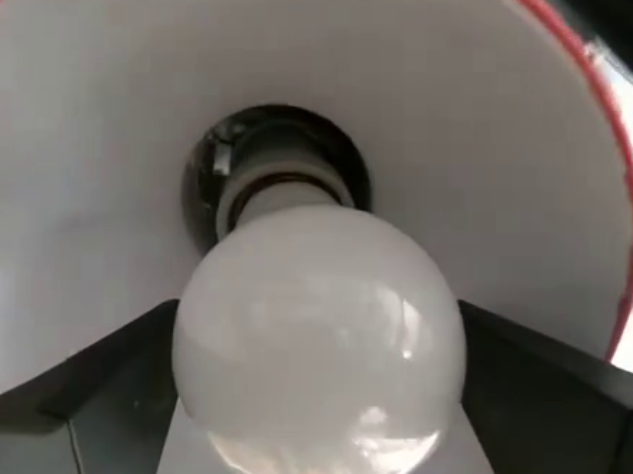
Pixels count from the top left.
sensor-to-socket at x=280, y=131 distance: 12 centimeters
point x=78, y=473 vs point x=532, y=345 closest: point x=78, y=473
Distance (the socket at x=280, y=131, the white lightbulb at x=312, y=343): 6 centimeters
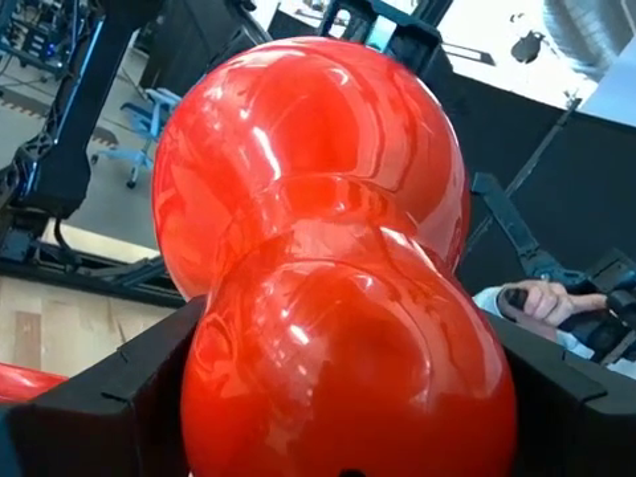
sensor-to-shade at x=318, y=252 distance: 8 centimeters
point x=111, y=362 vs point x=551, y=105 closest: point x=111, y=362
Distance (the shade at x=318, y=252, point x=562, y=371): 4 centimeters
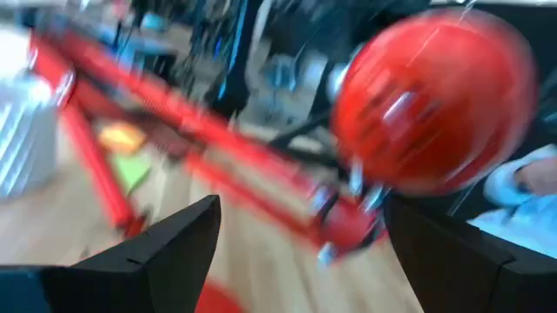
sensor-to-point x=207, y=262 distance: 9 centimeters
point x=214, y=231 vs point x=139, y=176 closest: point x=214, y=231
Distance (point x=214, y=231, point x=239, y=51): 57 centimeters
